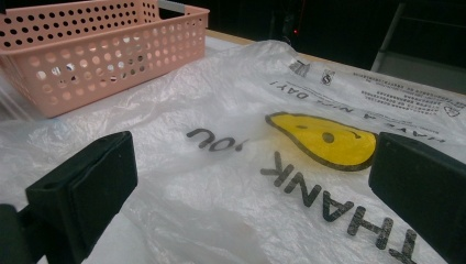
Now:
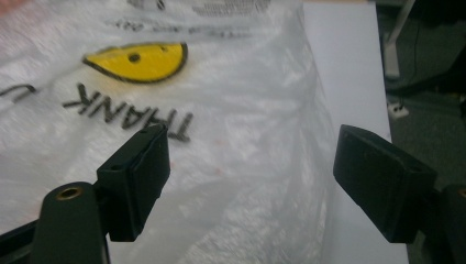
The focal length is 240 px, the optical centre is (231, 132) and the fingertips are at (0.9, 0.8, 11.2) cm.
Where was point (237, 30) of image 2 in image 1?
[422, 130]
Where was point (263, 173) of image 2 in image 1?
out of view
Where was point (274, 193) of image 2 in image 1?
out of view
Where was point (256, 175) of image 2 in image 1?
out of view
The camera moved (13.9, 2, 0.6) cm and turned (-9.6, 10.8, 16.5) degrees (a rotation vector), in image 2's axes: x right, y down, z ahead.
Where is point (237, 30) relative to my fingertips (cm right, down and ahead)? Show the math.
Same point in image 1: (422, 130)
Lens distortion: small
Without the rotation = (422, 130) rotated by (9.6, -10.8, -16.5) degrees = (349, 49)
Disparity in x = 349 − 237 = 112 px
Pixels from centre = 349 − 231 = 118 px
Depth = (focal length × move right − pixels from centre × move ahead) ÷ disparity = (240 × 13.9 − 118 × 0.6) ÷ 112 = (3336 − 70.8) ÷ 112 = 3265.2 ÷ 112 = 29.2 cm
Right of the camera ≈ 0.7 cm
Down from the camera ≈ -12.6 cm
Offset = (right, down, depth) − fingertips = (0.7, -12.6, 29.2) − (0.9, 0.8, 11.2) = (-0.2, -13.4, 18.0) cm
Between the fingers? no
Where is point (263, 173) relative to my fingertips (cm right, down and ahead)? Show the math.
Same point in image 1: out of view, so can't triangulate
Depth by eye ≈ 15.9 cm
Right of the camera = (x − centre x) × depth ÷ focal length = (263 − 231) × 15.9 ÷ 240 = 2.1 cm
Down from the camera = (y − centre y) × depth ÷ focal length = (173 − 132) × 15.9 ÷ 240 = 2.7 cm
Offset = (right, down, depth) − fingertips = (2.1, 2.7, 15.9) − (0.9, 0.8, 11.2) = (1.2, 1.9, 4.7) cm
Between the fingers? no
